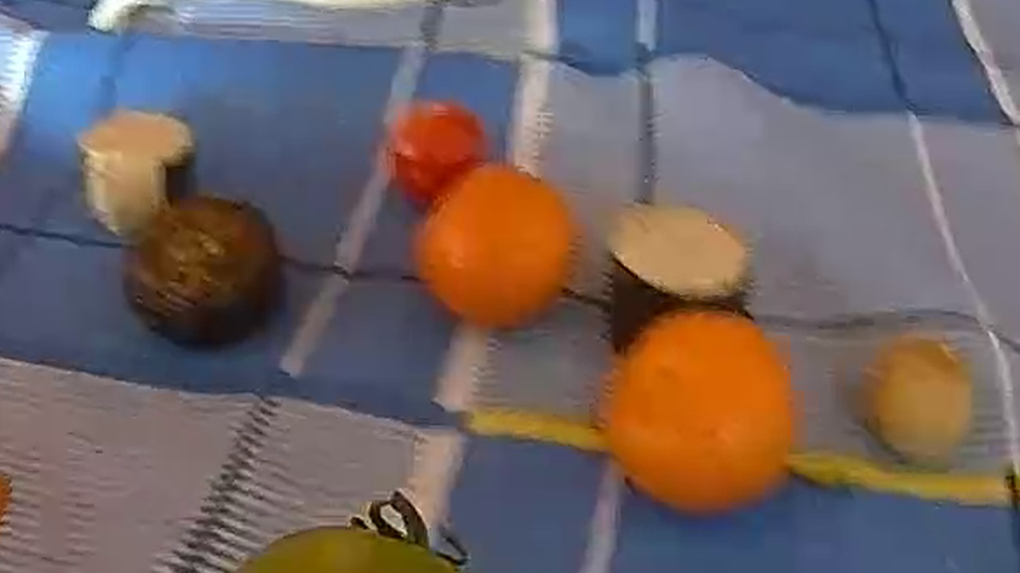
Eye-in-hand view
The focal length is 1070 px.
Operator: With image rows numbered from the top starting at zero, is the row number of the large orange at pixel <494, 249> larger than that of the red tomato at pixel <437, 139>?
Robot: yes
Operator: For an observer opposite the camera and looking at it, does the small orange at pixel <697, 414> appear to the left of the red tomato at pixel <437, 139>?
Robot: yes
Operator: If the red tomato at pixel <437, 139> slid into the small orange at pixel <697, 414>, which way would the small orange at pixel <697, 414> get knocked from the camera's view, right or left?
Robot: right
